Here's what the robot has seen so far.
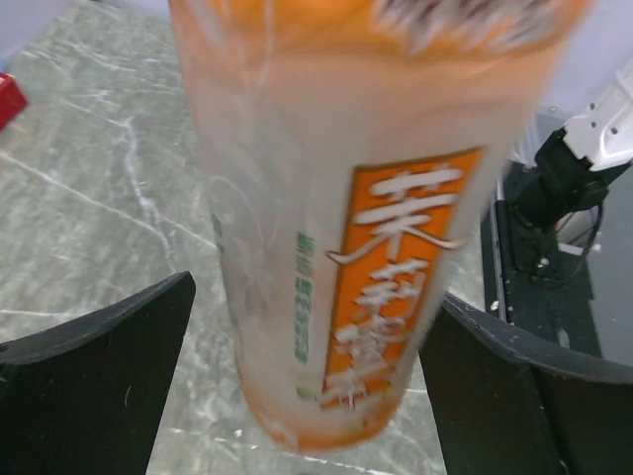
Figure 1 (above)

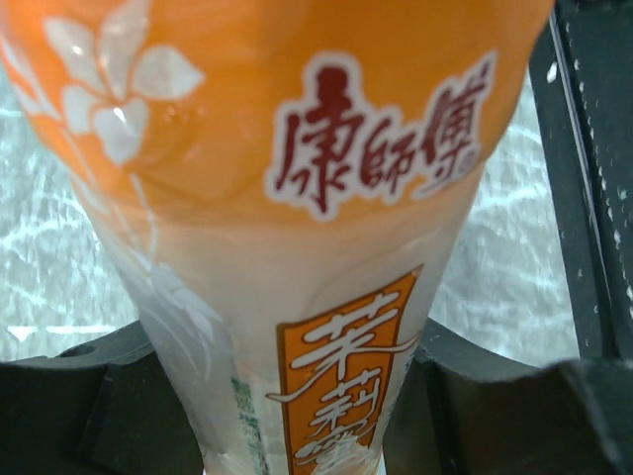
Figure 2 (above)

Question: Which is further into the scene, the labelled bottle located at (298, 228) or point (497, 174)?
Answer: Point (497, 174).

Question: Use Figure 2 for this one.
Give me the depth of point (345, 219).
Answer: 4.9 cm.

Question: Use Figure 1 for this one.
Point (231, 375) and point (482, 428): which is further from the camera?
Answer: Point (231, 375).

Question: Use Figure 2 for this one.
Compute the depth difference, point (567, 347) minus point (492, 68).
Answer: 20.1 cm.

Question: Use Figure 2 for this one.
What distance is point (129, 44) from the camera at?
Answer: 4.0 cm.

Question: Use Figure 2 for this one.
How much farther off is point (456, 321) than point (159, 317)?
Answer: 19.7 cm.

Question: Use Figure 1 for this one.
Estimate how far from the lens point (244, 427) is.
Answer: 36.4 cm.

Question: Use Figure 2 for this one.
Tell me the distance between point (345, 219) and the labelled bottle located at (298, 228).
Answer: 0.6 cm.

